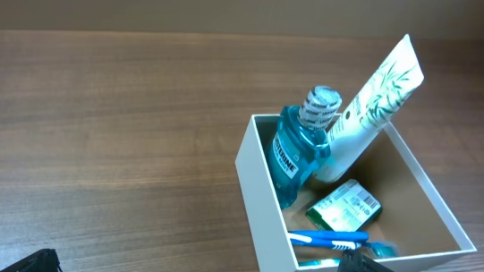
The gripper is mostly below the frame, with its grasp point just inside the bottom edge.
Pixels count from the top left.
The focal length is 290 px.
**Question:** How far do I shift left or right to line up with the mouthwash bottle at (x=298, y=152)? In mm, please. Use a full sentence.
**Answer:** Seen from the wrist camera, the mouthwash bottle at (x=298, y=152) is offset from the fingertips by 104mm right.

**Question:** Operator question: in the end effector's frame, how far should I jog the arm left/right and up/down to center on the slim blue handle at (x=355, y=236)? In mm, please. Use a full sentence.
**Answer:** Aligning the claw with the slim blue handle at (x=355, y=236) in the gripper's own frame takes 182mm right and 156mm down.

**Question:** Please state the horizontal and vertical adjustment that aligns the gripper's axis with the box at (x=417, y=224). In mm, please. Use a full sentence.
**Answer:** The in-plane displacement from the gripper axis to the box at (x=417, y=224) amounts to 253mm right and 141mm down.

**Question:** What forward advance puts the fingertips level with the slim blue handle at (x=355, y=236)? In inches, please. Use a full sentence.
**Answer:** Along the gripper's pointing direction, the slim blue handle at (x=355, y=236) lies ahead of the fingertips by 7.6in.

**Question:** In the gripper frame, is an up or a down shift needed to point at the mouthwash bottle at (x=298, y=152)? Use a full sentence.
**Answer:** In the gripper frame, the vertical direction toward the mouthwash bottle at (x=298, y=152) is down.

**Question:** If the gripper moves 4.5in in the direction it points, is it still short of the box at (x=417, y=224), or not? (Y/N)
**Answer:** Y.

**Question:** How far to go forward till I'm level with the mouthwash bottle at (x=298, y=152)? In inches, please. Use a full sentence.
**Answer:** Projected onto the approach axis, the distance from the fingertips to the mouthwash bottle at (x=298, y=152) comes to 8.2in.

